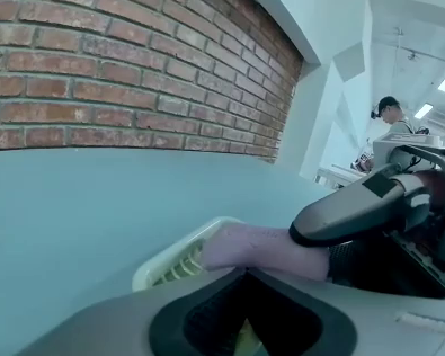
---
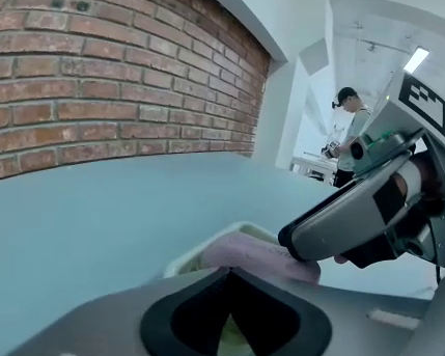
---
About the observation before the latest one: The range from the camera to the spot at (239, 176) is 48 centimeters.
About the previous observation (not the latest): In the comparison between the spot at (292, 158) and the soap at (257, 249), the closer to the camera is the soap at (257, 249).
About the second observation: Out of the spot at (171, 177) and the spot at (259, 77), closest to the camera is the spot at (171, 177).
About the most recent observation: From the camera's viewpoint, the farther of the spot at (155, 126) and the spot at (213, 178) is the spot at (155, 126).
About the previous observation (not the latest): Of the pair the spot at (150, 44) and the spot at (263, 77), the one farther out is the spot at (263, 77).
